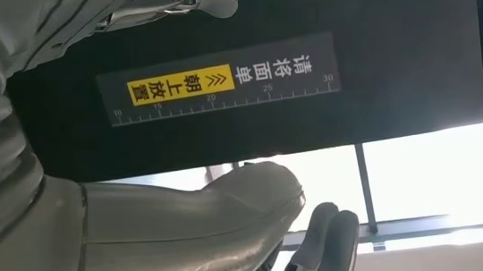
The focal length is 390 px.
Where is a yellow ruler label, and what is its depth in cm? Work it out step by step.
Location: (223, 80)
Opposite edges: (130, 95), (232, 76)
Apparent size = √((232 − 130)² + (95 − 76)²) = 104 px
Real size ≈ 8.6 cm
Depth = focal length × real size ÷ apparent size = 390 × 8.6 ÷ 104 = 32.2 cm
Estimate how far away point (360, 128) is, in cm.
29.4
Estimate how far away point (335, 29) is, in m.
0.28
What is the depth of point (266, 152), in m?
0.31
